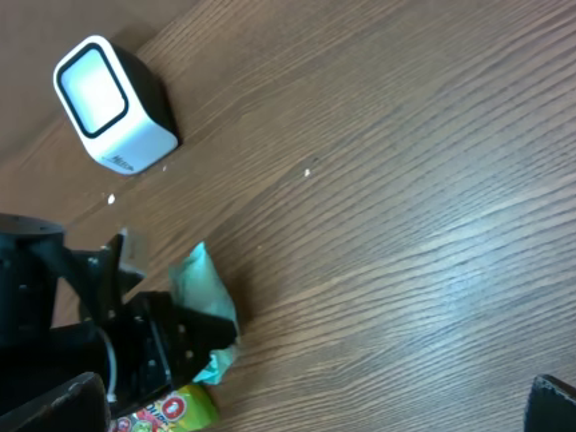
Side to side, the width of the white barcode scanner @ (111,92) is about 11.0 cm.
